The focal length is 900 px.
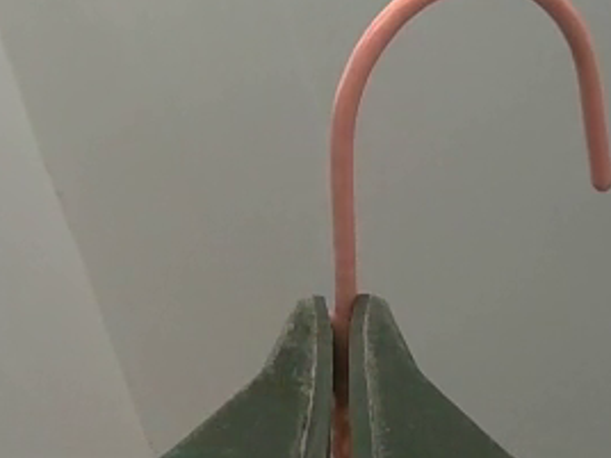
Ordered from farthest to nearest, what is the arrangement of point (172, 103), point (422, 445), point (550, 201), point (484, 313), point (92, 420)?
1. point (92, 420)
2. point (172, 103)
3. point (484, 313)
4. point (550, 201)
5. point (422, 445)

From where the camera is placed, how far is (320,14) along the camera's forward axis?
75.3 centimetres

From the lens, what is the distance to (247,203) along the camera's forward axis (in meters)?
0.880

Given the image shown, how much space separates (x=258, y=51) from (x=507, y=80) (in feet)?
0.777

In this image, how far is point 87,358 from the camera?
106.0 centimetres

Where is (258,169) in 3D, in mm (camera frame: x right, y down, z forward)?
(-44, -57, 856)

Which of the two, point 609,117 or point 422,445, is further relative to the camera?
point 609,117

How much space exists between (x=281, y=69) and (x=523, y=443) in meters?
0.398

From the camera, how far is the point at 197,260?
948 millimetres

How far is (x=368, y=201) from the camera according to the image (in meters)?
0.797

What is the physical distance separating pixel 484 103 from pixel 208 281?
1.253ft

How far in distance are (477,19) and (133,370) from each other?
0.618 metres

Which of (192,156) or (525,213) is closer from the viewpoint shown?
(525,213)

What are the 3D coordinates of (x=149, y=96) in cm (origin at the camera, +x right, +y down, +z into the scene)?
(-15.5, -13.2, 90.0)

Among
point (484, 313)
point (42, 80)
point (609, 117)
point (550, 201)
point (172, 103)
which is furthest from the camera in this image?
point (42, 80)

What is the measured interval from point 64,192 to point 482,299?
1.664 feet

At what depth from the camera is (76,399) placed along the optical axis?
1.048 m

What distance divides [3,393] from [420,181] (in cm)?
52.3

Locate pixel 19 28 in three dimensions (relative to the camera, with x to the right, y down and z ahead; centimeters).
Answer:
(-30.6, -21.6, 97.1)

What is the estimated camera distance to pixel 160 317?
3.335ft

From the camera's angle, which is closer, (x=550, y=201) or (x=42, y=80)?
(x=550, y=201)

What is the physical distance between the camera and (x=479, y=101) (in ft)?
2.298

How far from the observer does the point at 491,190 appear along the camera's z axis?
723 millimetres
